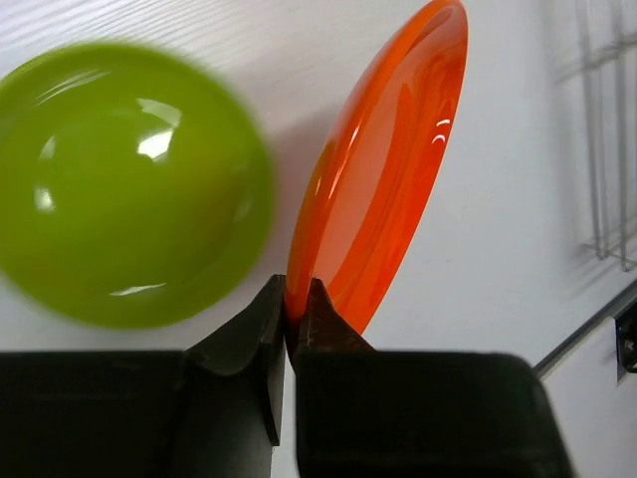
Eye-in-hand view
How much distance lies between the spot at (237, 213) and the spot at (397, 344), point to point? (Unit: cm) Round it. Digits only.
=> 19
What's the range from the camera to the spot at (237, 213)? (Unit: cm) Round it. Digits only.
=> 24
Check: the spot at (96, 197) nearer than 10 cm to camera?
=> No
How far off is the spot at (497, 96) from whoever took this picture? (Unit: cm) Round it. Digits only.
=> 32
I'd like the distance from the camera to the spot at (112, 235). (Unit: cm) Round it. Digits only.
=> 22
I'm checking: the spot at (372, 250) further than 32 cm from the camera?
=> No
